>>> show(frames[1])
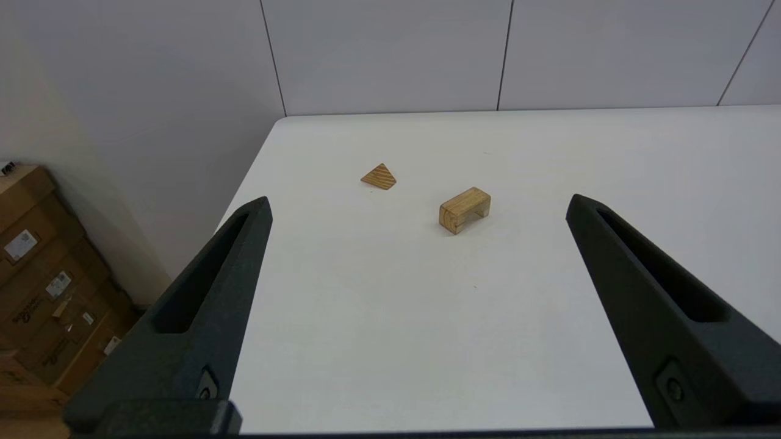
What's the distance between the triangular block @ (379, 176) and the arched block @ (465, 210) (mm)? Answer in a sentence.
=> The segment joining the triangular block @ (379, 176) and the arched block @ (465, 210) has a length of 158mm.
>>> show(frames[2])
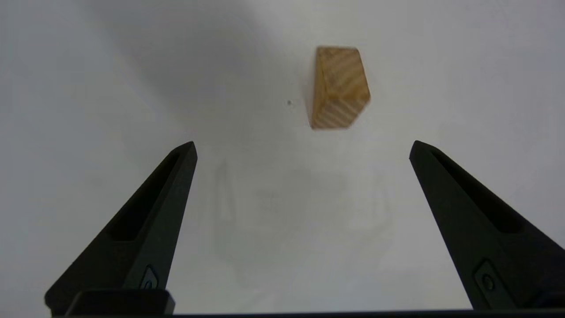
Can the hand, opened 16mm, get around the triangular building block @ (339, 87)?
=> no
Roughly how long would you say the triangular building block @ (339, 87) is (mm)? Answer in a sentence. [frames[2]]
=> A ruler laid along the triangular building block @ (339, 87) would read about 48mm.
